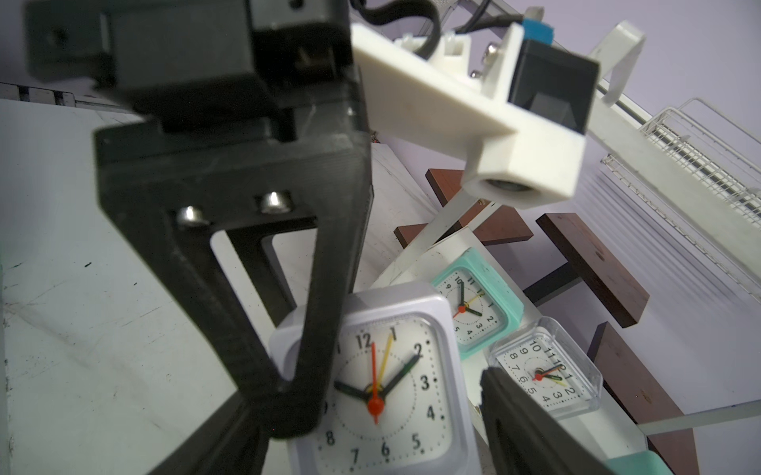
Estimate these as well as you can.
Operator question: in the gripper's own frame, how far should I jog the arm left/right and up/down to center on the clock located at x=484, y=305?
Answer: Right: 8.1 cm, down: 4.9 cm.
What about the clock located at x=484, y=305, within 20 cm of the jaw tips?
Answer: Yep.
